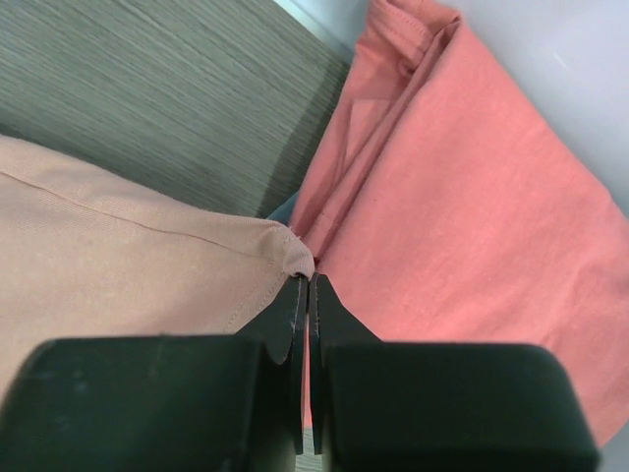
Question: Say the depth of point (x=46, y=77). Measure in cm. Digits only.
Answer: 18.7

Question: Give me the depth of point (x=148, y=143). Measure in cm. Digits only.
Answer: 20.9

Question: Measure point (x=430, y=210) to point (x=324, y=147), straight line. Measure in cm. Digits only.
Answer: 6.8

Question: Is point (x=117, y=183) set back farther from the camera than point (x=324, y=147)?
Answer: no

